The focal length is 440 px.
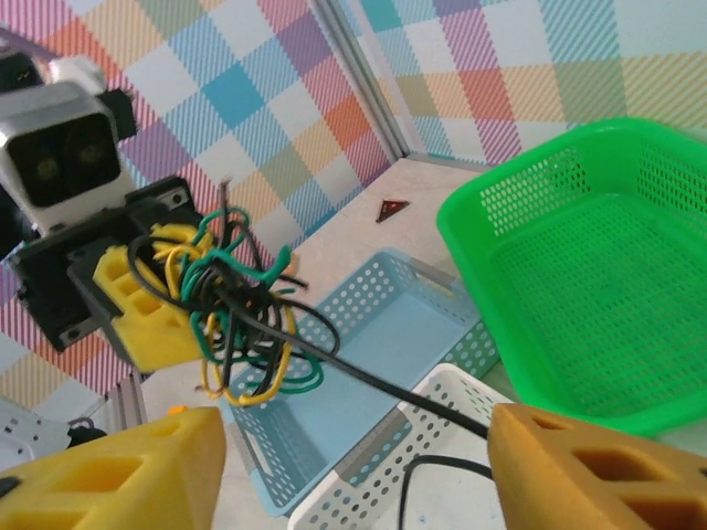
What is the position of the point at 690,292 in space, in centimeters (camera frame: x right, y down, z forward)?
(34.0, 2.5, 42.6)

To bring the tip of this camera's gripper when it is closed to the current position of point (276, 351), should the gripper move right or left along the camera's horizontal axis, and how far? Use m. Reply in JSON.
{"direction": "left", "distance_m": 0.031}

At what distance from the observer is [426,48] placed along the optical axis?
71.4cm

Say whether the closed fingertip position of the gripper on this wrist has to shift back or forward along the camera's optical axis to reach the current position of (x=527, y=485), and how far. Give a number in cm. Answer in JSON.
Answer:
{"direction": "back", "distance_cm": 1.9}

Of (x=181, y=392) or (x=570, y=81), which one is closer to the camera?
(x=570, y=81)

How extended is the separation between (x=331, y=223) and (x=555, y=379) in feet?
1.831

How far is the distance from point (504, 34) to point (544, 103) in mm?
109

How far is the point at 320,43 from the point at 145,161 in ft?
1.326

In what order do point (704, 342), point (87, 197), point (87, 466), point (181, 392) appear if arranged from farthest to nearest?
point (181, 392) > point (704, 342) > point (87, 197) > point (87, 466)

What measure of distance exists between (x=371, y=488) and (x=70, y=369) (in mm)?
667

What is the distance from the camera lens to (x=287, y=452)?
1.725 feet

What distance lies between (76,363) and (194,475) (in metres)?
0.880

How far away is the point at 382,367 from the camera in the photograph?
0.553 m

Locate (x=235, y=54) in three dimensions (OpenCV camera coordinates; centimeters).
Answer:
(-20.2, -38.1, 77.5)

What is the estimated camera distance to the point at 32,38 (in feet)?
2.072

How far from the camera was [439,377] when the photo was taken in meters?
0.410

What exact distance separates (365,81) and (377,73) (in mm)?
30

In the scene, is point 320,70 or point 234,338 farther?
point 320,70

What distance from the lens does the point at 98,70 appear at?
0.193m

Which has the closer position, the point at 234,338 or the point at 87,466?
the point at 87,466

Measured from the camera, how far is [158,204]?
0.229m

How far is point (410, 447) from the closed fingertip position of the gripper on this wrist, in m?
0.365

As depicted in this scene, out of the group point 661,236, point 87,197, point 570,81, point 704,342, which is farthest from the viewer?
point 570,81

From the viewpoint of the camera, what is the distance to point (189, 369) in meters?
0.771

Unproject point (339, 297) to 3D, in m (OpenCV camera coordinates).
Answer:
(-0.012, 0.042, 0.586)

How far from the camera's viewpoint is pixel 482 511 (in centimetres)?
38.0

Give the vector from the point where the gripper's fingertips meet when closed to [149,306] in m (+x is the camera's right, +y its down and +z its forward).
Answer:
(-0.089, -0.017, 0.098)
